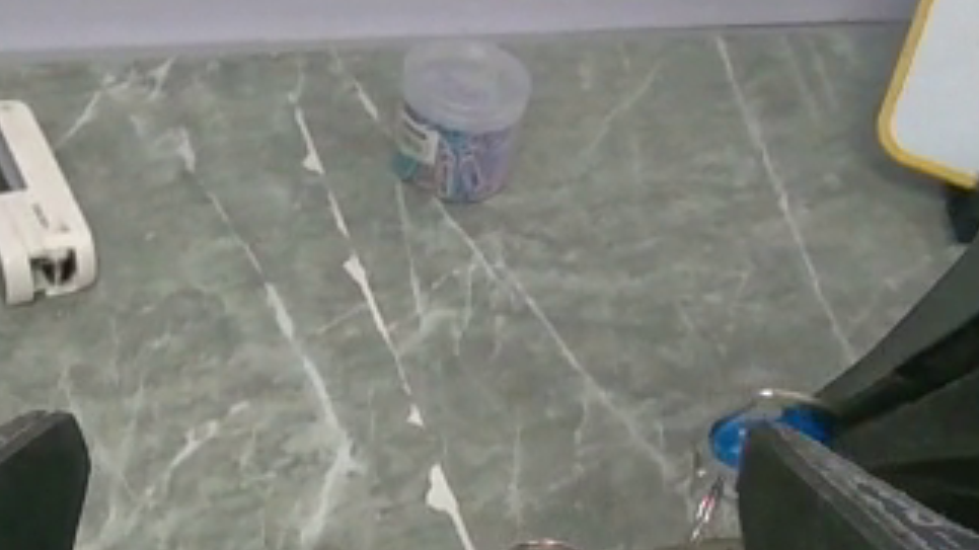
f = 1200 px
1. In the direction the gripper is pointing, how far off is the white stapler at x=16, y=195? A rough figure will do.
about 26 centimeters
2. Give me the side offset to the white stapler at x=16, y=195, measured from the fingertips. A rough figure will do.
left 18 centimeters
